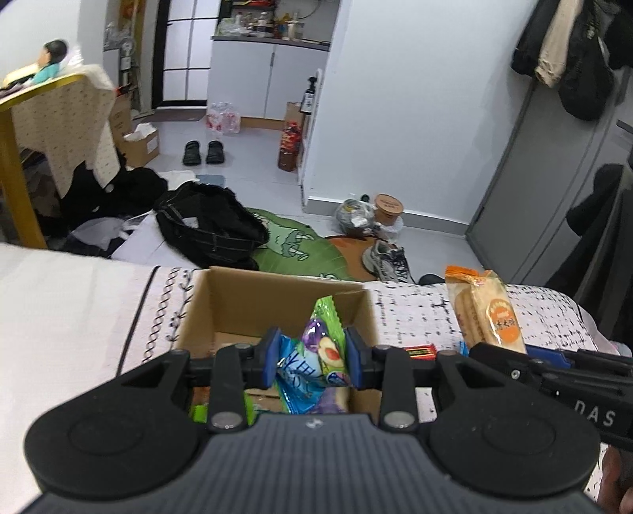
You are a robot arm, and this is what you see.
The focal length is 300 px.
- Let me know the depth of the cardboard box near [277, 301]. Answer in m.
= 0.28
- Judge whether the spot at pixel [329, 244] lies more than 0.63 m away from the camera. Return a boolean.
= True
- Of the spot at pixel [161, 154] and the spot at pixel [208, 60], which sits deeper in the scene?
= spot at pixel [208, 60]
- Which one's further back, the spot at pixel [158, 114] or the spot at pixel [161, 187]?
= spot at pixel [158, 114]
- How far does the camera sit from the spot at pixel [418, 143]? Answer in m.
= 1.20
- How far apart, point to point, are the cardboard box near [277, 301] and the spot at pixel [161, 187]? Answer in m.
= 1.18
